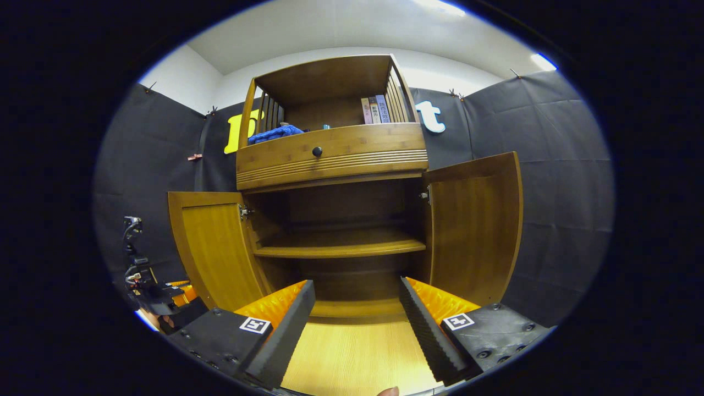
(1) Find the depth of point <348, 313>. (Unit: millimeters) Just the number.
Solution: 520
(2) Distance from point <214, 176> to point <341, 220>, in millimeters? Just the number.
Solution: 890
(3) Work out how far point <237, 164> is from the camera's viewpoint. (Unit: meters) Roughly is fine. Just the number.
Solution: 0.45
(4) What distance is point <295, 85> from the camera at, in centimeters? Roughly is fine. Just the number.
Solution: 61
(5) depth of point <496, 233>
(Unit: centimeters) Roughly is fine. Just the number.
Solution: 20
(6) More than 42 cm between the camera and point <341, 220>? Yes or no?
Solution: Yes.
